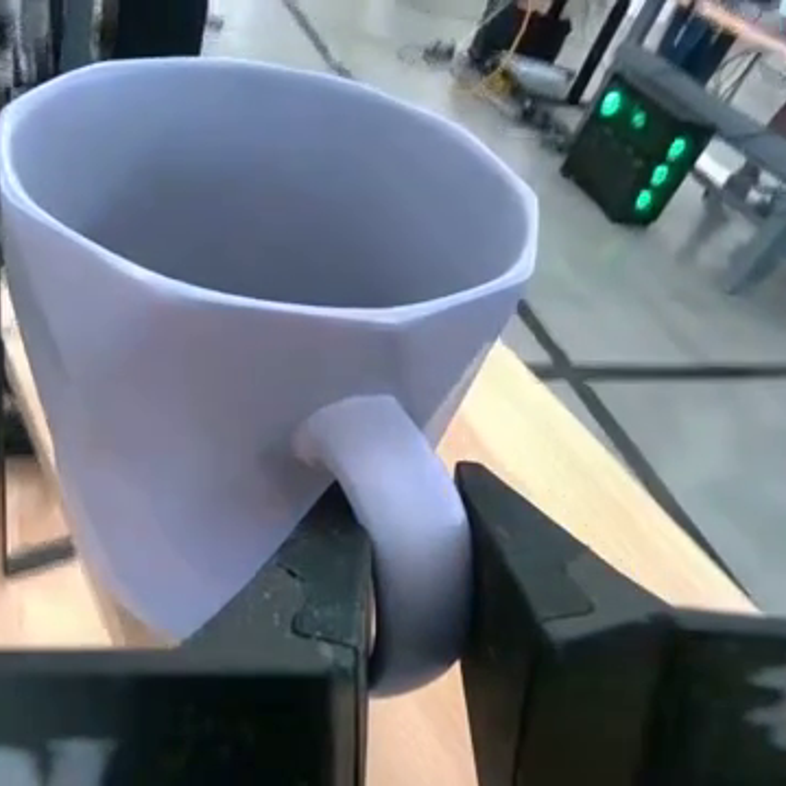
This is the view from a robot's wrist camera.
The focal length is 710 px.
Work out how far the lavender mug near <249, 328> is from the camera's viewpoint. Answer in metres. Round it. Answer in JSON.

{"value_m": 0.09}

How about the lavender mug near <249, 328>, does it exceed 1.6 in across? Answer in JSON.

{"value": true}

